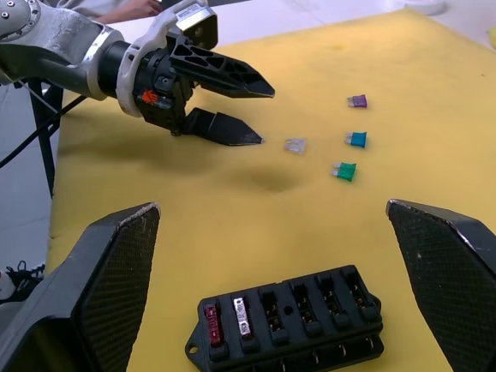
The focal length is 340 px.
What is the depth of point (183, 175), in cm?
28.6
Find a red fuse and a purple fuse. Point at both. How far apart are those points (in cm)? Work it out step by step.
Red fuse: pixel (214, 326), depth ≈ 16.5 cm
Purple fuse: pixel (359, 101), depth ≈ 34.6 cm
Difference across the image ≈ 20.3 cm
Depth difference = 34.6 - 16.5 = 18.1 cm
Total distance = √(difference across the image² + depth difference²) = √(20.3² + 18.1²) = 27.2 cm
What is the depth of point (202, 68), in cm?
24.0
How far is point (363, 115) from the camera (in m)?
0.333
